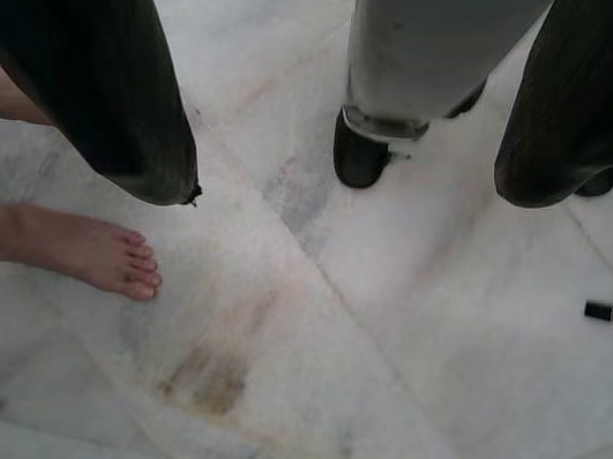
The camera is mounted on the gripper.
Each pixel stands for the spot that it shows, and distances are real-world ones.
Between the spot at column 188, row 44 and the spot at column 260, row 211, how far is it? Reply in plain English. About 24.7 centimetres apart.
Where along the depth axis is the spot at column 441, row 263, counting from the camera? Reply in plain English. About 61.5 centimetres.
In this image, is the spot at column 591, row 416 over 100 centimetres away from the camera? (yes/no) no
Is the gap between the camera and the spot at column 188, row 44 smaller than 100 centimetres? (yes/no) yes
